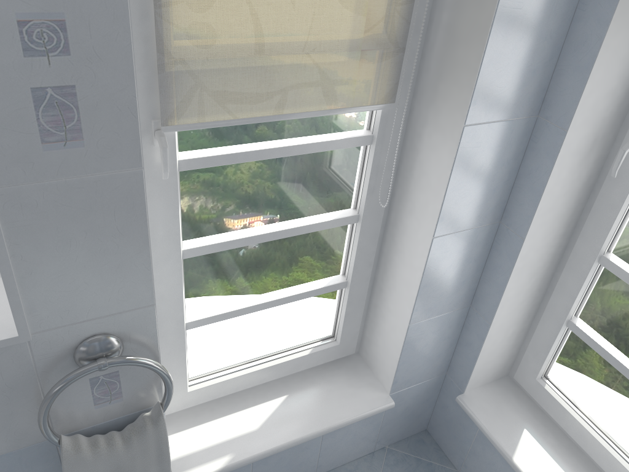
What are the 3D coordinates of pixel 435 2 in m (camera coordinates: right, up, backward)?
(0.29, 0.57, -1.32)

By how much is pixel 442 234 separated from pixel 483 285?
0.32 meters

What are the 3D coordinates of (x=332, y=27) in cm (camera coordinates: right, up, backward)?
(4, 46, -120)

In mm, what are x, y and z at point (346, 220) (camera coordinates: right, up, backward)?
(93, 46, -1596)

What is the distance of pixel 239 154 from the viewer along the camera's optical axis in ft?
4.28

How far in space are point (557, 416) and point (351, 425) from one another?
2.26 ft

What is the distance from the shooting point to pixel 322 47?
3.99 ft

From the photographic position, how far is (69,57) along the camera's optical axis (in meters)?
0.83

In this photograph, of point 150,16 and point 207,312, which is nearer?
point 150,16

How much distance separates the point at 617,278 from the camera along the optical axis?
1542 millimetres

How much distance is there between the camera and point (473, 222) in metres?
1.55

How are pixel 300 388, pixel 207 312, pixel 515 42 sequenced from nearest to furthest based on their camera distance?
pixel 515 42, pixel 207 312, pixel 300 388

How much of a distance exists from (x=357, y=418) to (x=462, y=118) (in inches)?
40.6

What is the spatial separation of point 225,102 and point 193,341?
74 cm

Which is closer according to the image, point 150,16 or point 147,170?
point 150,16

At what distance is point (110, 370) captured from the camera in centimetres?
123

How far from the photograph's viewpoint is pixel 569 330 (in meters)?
1.72

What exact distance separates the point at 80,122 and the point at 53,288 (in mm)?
343

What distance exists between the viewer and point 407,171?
61.0 inches

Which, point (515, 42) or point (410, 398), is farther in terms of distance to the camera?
point (410, 398)

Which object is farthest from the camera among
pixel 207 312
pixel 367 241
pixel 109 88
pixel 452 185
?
pixel 367 241

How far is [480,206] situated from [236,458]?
3.37 ft

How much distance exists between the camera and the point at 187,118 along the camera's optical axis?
3.81 feet
